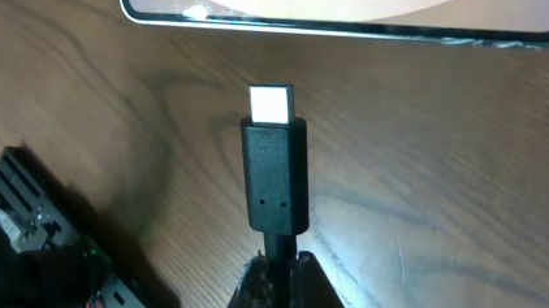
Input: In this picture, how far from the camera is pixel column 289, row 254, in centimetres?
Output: 9.3 cm
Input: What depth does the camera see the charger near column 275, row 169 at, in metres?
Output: 0.089 m
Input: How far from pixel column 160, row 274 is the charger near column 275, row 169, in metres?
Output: 0.360 m
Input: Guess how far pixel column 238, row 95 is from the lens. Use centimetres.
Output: 39.1 cm
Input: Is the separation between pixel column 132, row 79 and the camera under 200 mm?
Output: no
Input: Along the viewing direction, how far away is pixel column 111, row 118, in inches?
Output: 18.1 in
